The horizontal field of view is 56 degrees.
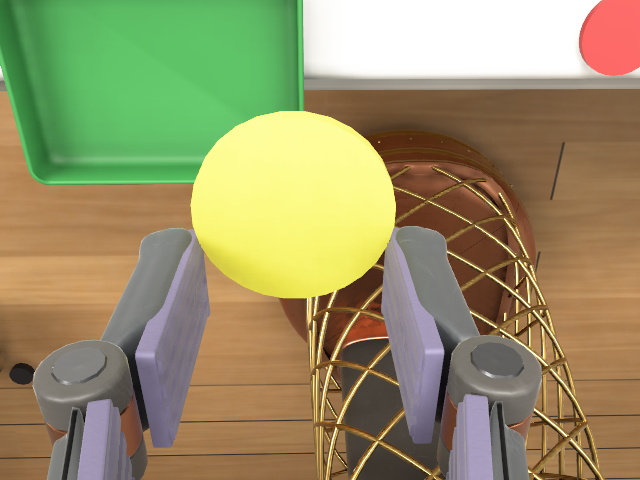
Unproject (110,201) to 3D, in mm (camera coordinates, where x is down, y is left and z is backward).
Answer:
(-87, 472, -1356)

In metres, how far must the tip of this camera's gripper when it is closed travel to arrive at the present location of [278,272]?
0.011

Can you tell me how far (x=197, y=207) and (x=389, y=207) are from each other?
0.043 meters

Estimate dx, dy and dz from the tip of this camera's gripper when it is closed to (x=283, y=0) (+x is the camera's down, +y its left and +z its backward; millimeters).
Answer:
(-145, 14, -191)

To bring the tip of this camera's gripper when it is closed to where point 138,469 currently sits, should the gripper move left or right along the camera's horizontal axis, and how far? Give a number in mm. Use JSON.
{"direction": "left", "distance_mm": 27}

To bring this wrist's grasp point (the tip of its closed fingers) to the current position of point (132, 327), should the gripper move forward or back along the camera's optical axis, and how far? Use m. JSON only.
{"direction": "back", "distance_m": 0.027}

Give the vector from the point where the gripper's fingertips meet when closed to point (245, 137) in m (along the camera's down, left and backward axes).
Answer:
(-0.036, 0.010, 0.010)

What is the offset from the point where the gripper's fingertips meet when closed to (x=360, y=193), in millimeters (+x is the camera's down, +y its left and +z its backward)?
(-25, -15, 3)

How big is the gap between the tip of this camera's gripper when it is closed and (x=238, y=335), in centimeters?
145.9

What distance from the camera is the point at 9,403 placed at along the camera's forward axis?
1665mm

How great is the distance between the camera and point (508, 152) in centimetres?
131.6

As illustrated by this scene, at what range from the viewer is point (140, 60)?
1.120ft

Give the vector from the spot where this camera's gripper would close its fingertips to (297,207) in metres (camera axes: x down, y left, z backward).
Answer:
(-0.022, -0.001, 0.001)

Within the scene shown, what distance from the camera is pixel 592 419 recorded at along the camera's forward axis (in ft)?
5.739

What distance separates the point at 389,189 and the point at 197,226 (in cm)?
4.4

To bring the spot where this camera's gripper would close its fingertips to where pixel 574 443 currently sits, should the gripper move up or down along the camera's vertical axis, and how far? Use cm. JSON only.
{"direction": "down", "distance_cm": 24.3}

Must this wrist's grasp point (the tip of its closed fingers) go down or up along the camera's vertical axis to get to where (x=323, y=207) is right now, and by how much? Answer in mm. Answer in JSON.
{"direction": "up", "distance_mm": 22}

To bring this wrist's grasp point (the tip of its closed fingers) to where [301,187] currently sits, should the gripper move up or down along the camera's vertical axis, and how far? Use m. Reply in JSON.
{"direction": "up", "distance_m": 0.026}

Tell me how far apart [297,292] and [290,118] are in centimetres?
4.4

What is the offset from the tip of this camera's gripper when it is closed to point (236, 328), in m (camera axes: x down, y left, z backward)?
(0.213, 0.209, -1.413)
